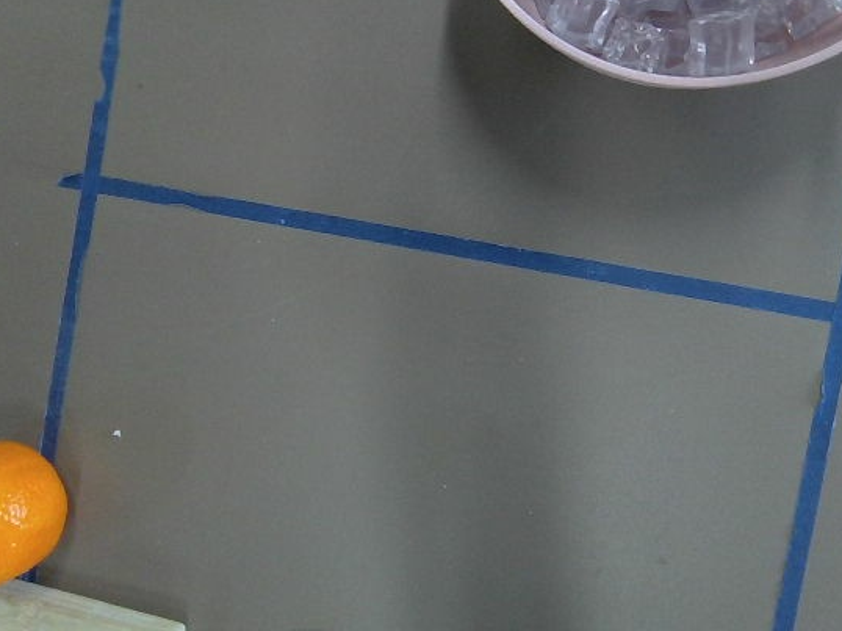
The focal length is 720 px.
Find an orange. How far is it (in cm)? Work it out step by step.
Position in the image: (22, 486)
Edge pixels: (25, 447), (25, 572)
Span in pixels = 572 - 447 = 125 px
Real span ~ 6.4 cm
Depth = focal length * real span / span in pixels = 720 * 6.4 / 125 = 36.9 cm
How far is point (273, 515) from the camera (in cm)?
39.1
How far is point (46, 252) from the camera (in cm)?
40.5
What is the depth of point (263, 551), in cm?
39.2
